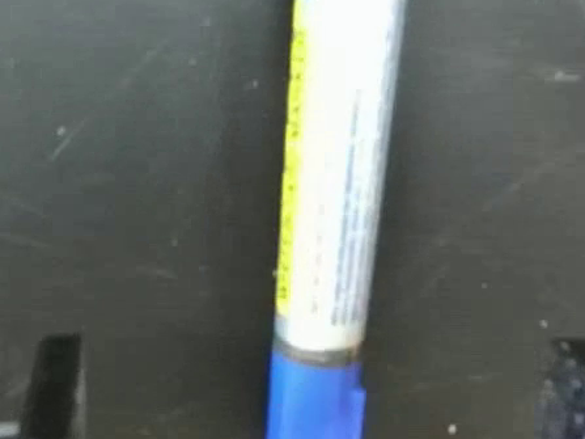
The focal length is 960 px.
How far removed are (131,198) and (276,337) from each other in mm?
42

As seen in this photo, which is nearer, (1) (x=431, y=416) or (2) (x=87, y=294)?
(2) (x=87, y=294)

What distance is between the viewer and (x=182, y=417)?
0.682ft

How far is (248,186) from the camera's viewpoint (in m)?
0.19

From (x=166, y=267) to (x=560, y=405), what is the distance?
0.08 m

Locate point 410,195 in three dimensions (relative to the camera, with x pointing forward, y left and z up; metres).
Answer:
(0.194, -0.022, 0.004)

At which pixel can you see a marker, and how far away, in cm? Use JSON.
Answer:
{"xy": [339, 125], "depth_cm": 17.3}

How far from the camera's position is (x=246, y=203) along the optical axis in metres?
0.19

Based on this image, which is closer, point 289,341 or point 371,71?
point 371,71

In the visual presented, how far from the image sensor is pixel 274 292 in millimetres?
198

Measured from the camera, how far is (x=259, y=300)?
0.20 m

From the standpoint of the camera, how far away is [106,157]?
0.18 m

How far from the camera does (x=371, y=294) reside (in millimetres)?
200

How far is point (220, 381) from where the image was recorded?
20.5cm

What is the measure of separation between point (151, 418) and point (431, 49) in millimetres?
96

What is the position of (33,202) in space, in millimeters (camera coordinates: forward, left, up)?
(185, 51, 3)

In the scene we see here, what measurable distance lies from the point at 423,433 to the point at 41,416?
0.11 m

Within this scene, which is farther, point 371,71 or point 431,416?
point 431,416
